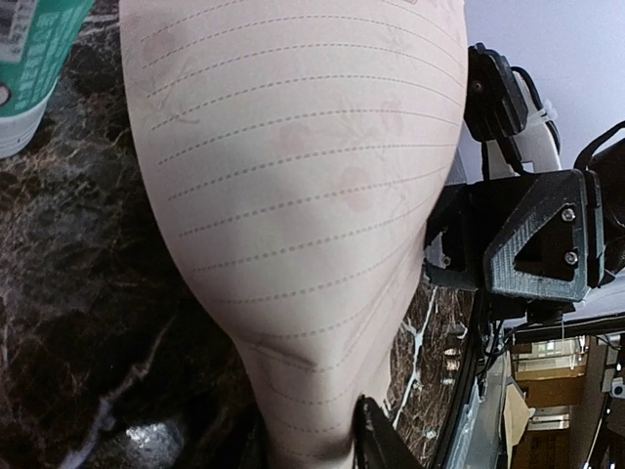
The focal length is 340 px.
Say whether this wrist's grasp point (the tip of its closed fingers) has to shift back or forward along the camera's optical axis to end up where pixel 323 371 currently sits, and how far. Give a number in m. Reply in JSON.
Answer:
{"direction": "back", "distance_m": 0.024}

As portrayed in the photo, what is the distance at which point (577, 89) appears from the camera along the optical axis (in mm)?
424

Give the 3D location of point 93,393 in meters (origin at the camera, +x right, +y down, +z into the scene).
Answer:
(-0.053, 0.040, 0.066)

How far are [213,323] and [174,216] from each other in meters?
0.05

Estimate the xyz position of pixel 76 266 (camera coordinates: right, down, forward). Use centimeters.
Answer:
(-5.7, 0.8, 7.0)

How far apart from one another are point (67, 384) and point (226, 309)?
4.6 cm

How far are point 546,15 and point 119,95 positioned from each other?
0.68 m

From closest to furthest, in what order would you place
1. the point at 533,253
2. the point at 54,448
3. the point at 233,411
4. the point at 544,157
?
the point at 54,448 → the point at 233,411 → the point at 533,253 → the point at 544,157

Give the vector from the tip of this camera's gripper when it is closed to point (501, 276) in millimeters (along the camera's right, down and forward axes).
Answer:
(72, -39, 19)

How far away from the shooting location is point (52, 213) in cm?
6.7

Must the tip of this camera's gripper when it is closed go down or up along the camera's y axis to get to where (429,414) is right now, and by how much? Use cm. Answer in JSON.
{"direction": "down", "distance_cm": 9.3}

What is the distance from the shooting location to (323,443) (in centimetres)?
7.2

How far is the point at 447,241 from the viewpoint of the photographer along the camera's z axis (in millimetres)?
189

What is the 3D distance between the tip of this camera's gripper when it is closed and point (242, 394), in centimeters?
2.6

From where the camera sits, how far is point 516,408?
659 mm

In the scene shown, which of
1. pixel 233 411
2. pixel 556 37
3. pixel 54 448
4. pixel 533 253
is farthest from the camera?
pixel 556 37

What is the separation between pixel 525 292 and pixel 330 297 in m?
0.10

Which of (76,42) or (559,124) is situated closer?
(76,42)

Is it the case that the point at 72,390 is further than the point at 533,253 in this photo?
No

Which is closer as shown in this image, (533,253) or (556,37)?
(533,253)

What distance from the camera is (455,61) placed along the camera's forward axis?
0.08 metres

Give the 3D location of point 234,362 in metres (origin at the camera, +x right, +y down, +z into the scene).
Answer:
(-0.023, 0.042, 0.104)

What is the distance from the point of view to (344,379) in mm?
71

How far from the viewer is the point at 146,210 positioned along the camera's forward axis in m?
0.09

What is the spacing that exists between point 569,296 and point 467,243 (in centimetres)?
7.1

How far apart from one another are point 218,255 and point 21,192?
5.3 centimetres

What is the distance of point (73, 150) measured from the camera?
0.238ft
